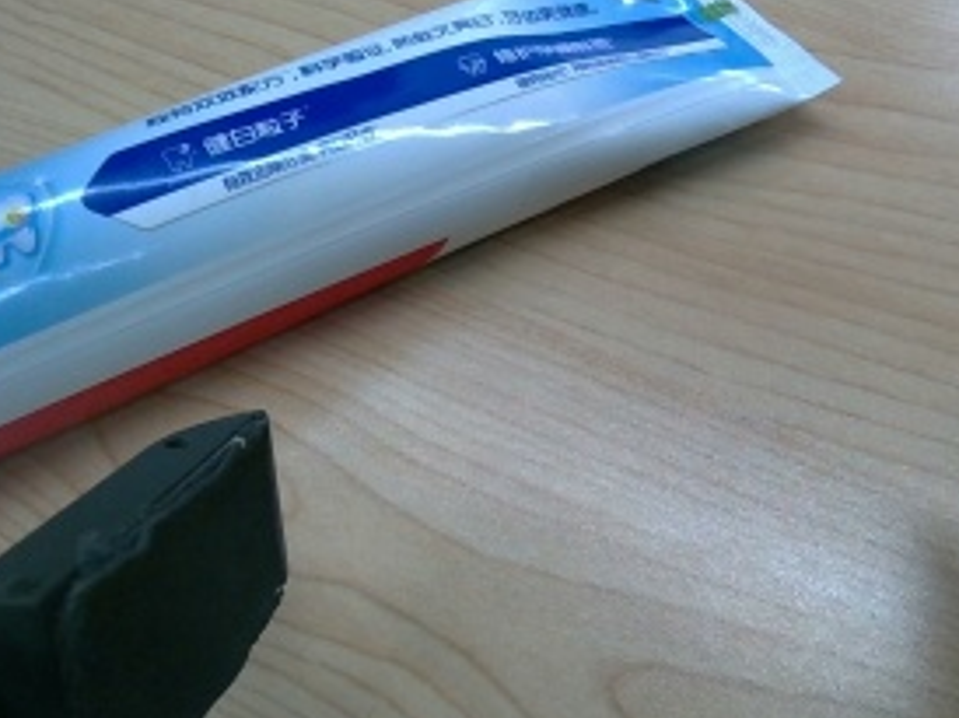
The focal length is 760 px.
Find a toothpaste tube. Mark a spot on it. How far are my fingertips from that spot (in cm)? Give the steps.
Where the fingertips would meet: pixel (639, 436), depth: about 11.2 cm
Toothpaste tube: pixel (54, 288), depth: about 10.6 cm
Forward = object depth - fingertip depth = 10.6 - 11.2 = -0.6 cm
Right of the fingertips: about -8.2 cm
Down from the fingertips: about -2.1 cm
Distance = sqrt(forward^2 + right^2 + down^2) = sqrt((-0.6)^2 + (-8.2)^2 + (-2.1)^2) = 8.5 cm
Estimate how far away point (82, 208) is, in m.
0.11
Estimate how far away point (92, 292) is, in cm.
10.8
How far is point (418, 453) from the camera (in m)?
0.12
